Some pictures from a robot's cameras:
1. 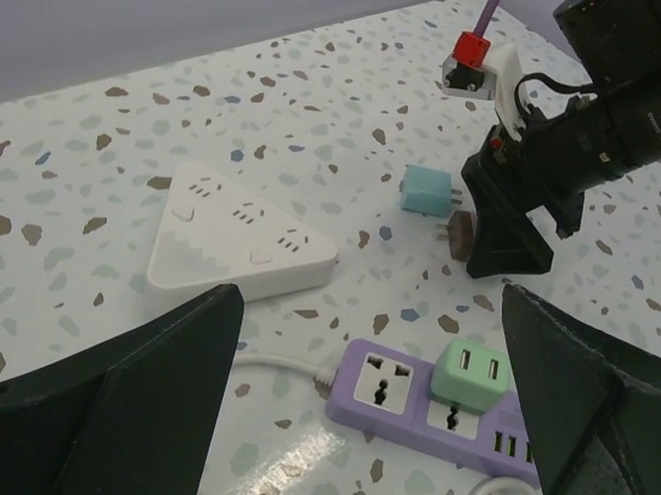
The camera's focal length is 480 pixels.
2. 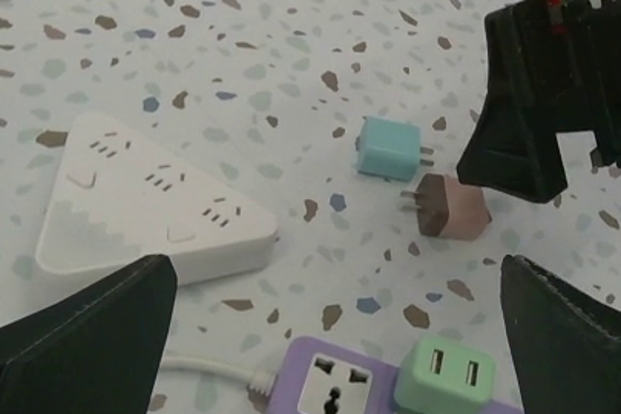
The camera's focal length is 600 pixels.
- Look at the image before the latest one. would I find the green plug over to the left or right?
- right
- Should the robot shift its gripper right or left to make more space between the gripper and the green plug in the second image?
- left
